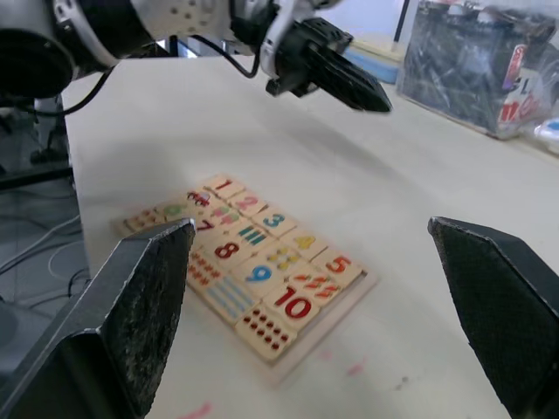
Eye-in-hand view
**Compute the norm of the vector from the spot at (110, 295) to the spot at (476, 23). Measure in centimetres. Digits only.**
62.2

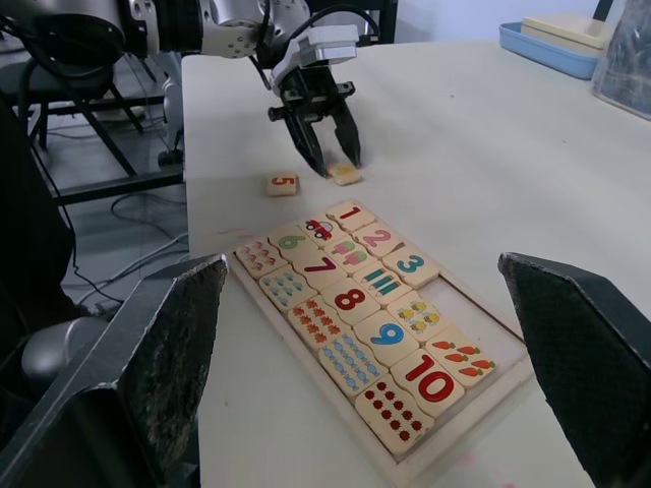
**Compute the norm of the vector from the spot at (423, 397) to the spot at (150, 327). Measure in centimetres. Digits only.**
18.4

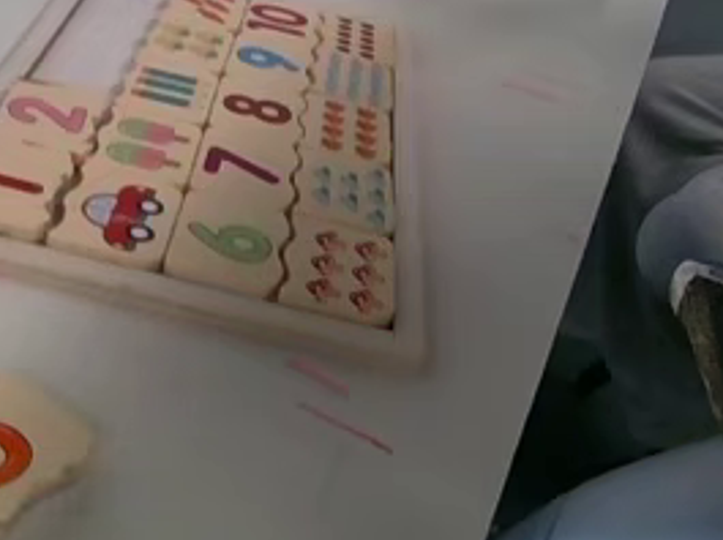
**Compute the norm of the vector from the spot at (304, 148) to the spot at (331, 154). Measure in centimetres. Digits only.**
0.8

